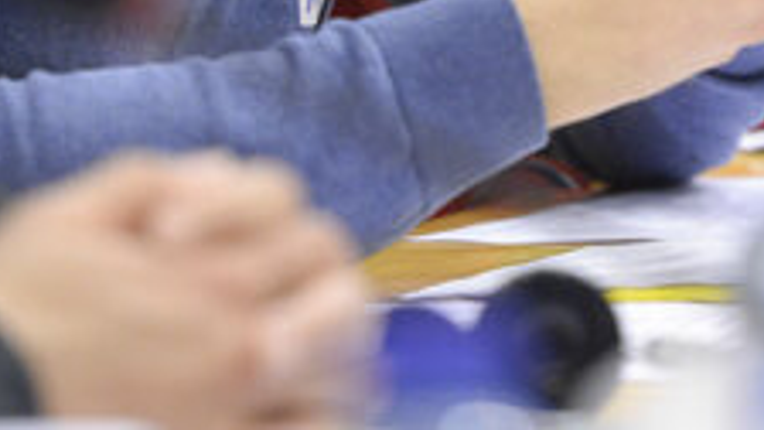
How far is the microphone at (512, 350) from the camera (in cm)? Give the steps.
Opposite edges: (373, 374), (622, 336)
Physical span parallel to the image plane ≈ 8.2 cm
Span in pixels = √((622 − 373)² + (374 − 336)²) = 252 px
Focal length ≈ 9740 px
Distance = focal length × physical span ÷ span in pixels = 9740 × 8.2 ÷ 252 = 316.9 cm
